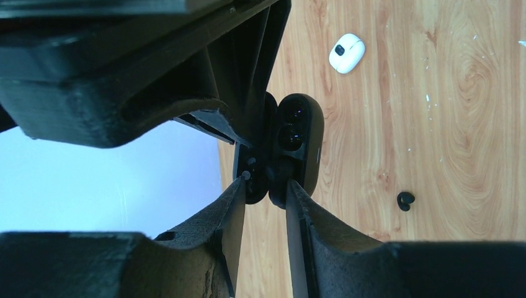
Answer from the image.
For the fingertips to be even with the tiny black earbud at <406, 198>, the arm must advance 4 in.
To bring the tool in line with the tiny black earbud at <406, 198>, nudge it right.
